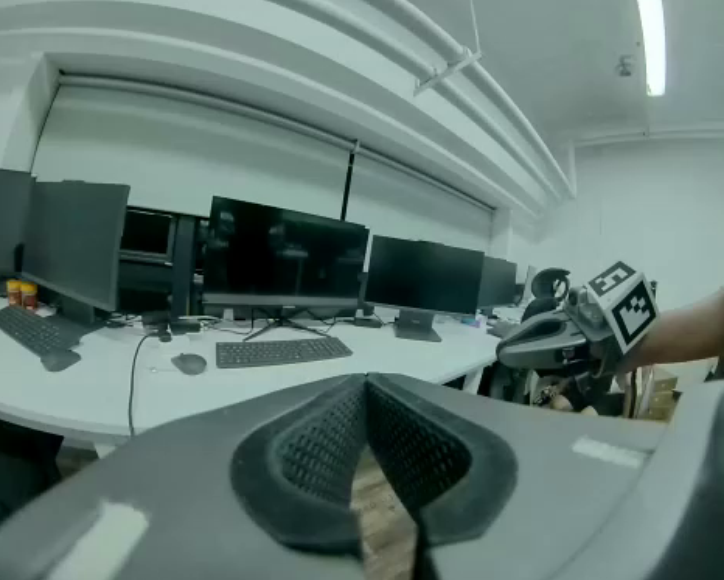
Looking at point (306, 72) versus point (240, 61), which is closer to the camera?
point (240, 61)

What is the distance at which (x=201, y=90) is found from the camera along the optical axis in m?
0.772

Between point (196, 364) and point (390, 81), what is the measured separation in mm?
1544

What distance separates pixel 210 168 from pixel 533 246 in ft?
11.212

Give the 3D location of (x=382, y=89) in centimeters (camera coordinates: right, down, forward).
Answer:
(11.0, -108.1, 99.6)

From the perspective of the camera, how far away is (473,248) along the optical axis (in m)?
2.148

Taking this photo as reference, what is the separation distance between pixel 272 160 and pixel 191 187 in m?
0.434

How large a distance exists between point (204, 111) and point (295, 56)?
1.746 feet

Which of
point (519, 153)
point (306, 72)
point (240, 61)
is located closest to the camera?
point (240, 61)

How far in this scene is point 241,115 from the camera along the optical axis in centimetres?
94.1

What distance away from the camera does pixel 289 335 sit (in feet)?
2.916

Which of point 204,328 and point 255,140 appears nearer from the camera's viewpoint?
point 204,328

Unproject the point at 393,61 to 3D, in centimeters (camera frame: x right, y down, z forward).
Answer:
(14.5, -105.8, 78.6)

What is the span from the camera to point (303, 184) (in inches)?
47.48

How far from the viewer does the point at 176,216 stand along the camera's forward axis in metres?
0.944

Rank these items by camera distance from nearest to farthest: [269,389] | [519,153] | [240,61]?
[269,389], [240,61], [519,153]

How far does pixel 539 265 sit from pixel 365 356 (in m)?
2.914

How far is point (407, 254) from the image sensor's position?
104.2cm

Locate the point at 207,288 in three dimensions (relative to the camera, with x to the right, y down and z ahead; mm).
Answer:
(-514, 6, 707)

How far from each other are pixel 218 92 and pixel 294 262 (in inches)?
37.75

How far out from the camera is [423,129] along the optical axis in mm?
1305

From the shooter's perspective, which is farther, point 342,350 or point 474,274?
point 474,274

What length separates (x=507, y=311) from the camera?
1777 millimetres
